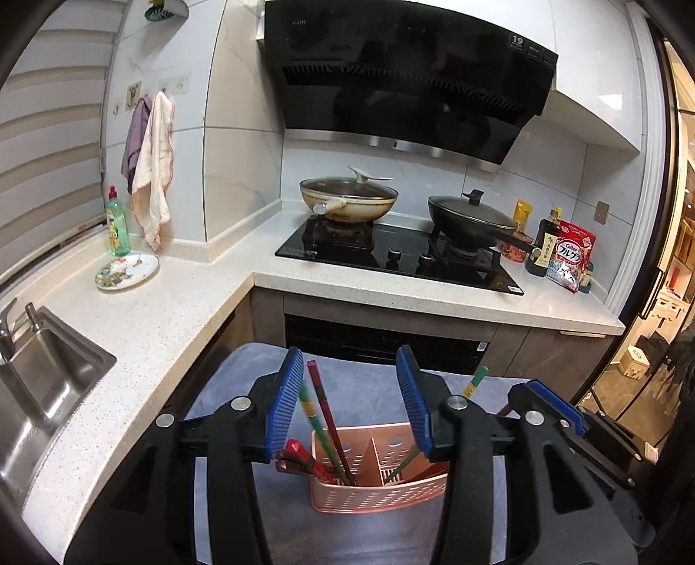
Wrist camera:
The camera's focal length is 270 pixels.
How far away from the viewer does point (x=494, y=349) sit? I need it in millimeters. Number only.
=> 697
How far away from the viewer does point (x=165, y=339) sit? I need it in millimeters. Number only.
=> 389
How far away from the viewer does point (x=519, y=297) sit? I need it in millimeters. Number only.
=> 692
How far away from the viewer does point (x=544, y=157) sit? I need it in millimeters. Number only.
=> 893
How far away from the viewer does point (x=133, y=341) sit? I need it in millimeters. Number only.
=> 363
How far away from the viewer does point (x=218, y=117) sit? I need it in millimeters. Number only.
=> 530
